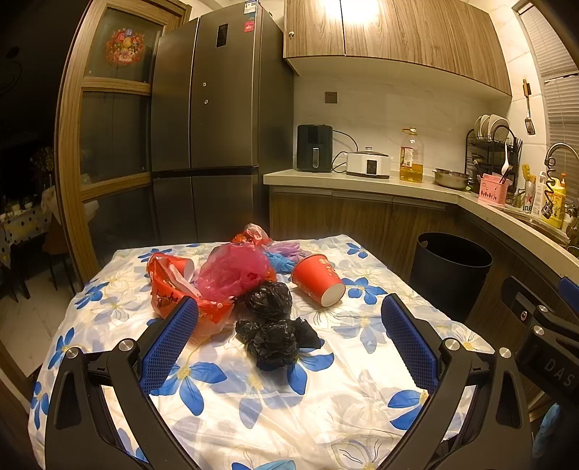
To slide the dark waste bin at 451,266 to the nearest side edge of the photo, which way should it move, left or right?
right

If a hand at the photo's centre reaches for the dark waste bin at 451,266, does it go right or left?
right

